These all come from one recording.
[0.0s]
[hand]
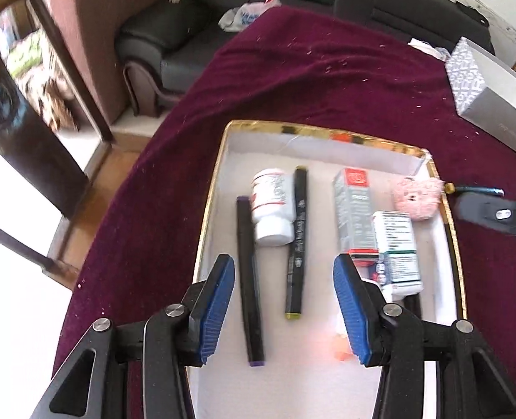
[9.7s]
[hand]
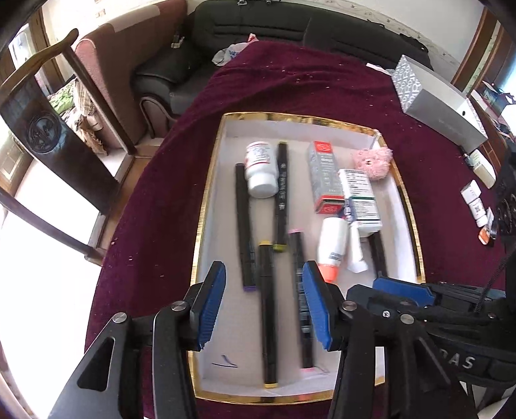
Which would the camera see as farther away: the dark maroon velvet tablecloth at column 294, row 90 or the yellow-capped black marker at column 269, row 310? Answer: the dark maroon velvet tablecloth
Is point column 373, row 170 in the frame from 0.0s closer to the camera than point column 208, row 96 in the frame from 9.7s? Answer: yes
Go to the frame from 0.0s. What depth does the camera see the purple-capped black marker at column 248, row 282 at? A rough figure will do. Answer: around 0.19 m
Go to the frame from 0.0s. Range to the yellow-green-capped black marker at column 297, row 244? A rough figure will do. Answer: around 0.21 m
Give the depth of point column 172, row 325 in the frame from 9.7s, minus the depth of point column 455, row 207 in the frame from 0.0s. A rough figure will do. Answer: -0.19 m
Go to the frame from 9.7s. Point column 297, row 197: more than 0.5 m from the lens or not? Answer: no
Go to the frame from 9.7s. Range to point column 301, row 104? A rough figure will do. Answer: around 0.33 m
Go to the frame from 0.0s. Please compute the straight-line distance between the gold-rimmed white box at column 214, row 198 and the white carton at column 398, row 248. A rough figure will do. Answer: around 0.16 m
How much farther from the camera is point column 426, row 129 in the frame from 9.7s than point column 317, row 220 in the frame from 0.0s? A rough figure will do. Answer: 0.12 m
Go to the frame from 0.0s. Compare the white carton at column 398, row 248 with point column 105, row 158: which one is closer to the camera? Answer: the white carton at column 398, row 248
